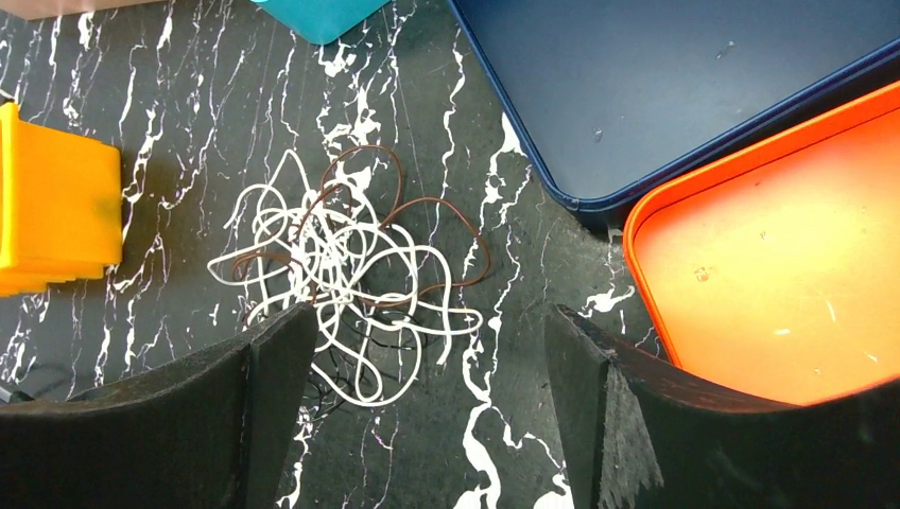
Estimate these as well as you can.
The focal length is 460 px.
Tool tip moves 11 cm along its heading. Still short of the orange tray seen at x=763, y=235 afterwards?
nope
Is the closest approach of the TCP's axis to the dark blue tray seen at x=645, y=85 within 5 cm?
nope
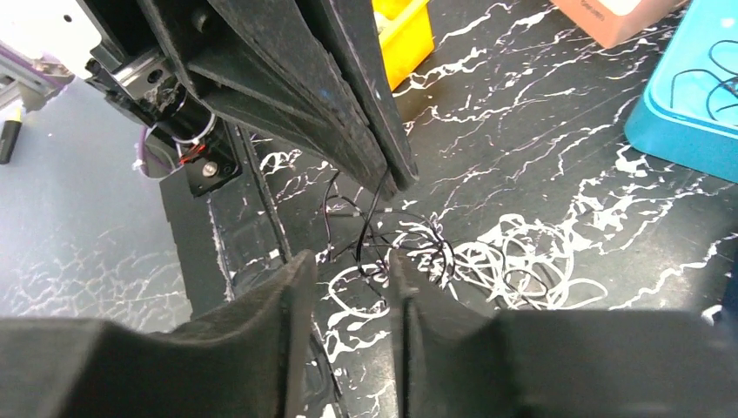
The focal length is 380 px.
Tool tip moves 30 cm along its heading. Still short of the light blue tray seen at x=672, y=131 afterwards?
nope
